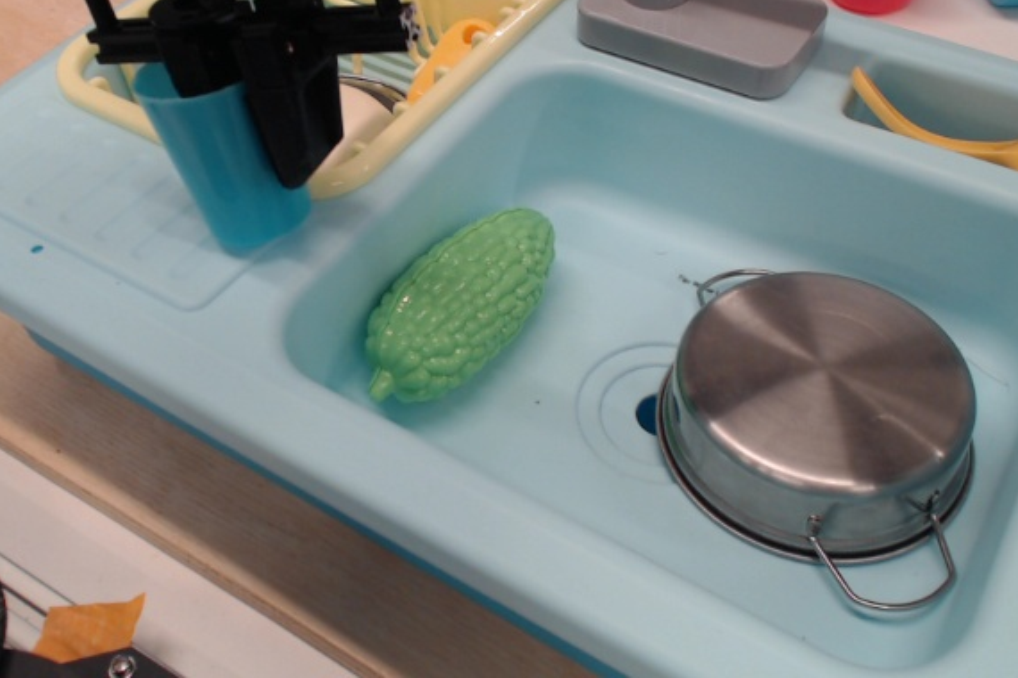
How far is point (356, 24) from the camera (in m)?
0.282
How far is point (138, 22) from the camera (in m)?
0.311
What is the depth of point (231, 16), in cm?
30.0
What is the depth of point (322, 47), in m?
0.290
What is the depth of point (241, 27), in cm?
29.4
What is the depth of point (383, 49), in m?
0.284
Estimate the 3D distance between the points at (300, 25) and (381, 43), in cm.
2.3
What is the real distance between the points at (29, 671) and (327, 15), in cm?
17.9
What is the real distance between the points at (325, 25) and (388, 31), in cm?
1.8
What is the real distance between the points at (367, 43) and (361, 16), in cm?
0.7
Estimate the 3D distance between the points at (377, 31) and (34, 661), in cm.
17.7
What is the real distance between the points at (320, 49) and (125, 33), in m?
0.062
